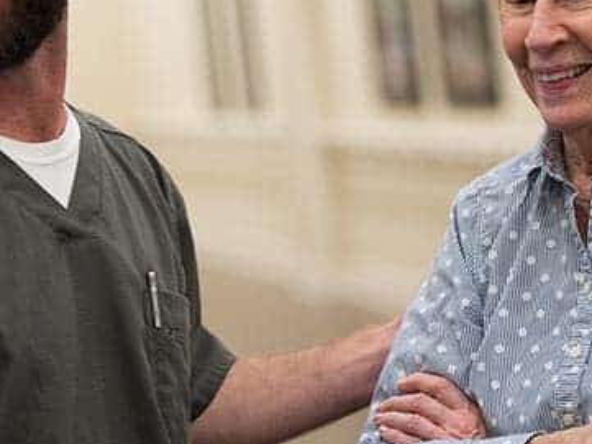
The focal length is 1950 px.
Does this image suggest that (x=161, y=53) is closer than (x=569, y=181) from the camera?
No

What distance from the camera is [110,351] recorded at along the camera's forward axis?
7.81 feet

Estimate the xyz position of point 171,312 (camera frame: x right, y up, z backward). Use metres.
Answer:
(-0.16, -0.12, -2.51)

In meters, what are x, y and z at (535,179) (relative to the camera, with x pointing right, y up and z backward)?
(0.29, 0.05, -2.38)

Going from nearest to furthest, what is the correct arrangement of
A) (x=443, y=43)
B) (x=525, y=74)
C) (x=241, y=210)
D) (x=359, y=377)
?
1. (x=525, y=74)
2. (x=359, y=377)
3. (x=443, y=43)
4. (x=241, y=210)

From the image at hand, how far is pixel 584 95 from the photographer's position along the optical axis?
2.23 meters

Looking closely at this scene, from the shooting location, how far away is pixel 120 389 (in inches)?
93.7

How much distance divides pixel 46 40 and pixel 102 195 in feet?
0.69

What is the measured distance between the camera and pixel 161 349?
2480 mm

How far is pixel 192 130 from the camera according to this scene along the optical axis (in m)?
14.2

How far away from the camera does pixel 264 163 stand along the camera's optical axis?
12674 millimetres

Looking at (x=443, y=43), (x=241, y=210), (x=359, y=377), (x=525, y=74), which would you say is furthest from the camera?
(x=241, y=210)

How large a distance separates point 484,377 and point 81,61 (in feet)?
44.7

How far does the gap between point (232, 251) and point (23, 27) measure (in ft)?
36.1

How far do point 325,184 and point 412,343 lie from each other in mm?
8934

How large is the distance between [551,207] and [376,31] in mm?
8124

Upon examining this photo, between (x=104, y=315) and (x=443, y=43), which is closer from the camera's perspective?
(x=104, y=315)

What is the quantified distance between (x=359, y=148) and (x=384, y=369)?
8381 millimetres

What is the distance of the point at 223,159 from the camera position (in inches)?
538

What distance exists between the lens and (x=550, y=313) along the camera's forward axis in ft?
7.45

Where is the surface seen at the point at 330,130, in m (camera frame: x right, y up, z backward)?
(0.20, 0.53, -11.31)

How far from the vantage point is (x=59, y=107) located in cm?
249
